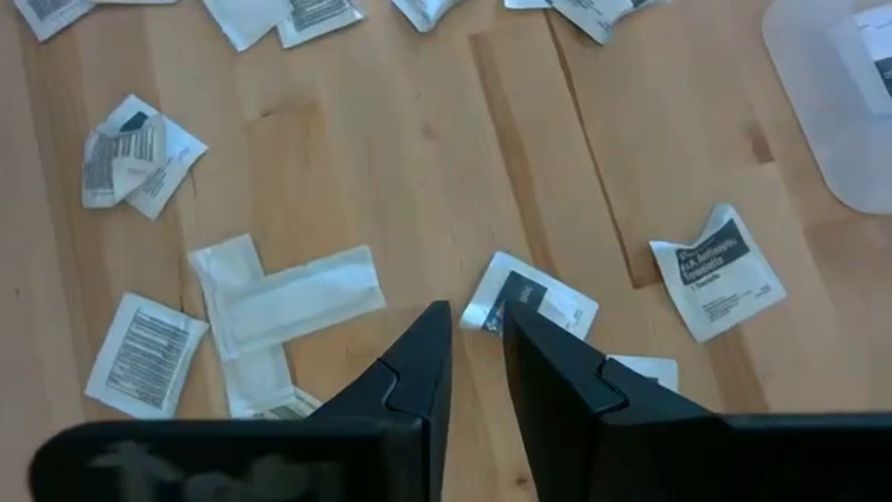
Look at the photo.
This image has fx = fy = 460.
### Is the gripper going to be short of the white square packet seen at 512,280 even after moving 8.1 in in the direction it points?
no

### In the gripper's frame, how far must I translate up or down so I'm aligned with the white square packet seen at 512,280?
1.5 in down

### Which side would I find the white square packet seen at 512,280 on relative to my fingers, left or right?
right

